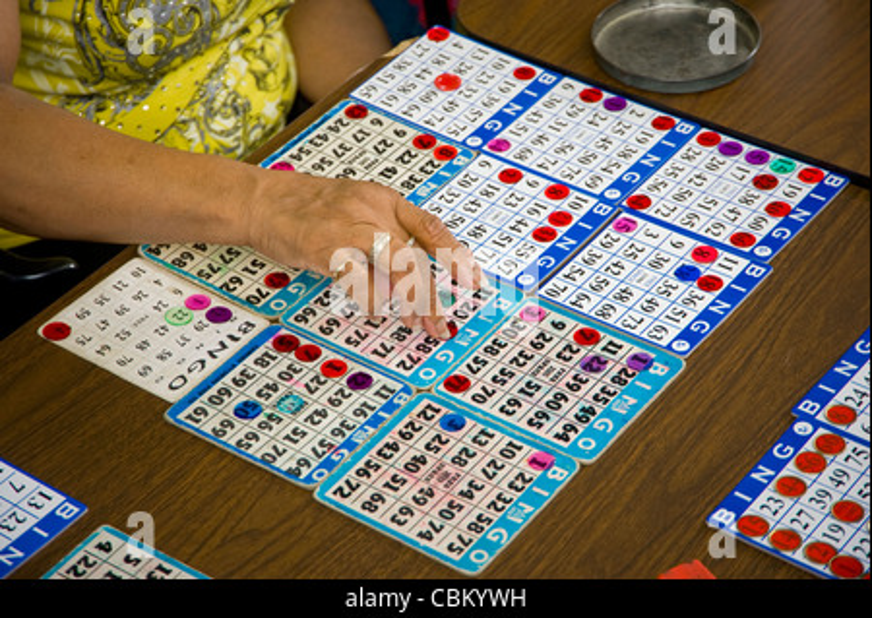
Q: How long is the teal bingo card seen at (448, 483), measured along its longest visible side?
A: 16cm
Q: How far off is the teal bingo card seen at (448, 483) from whoever took this picture?
A: 126cm
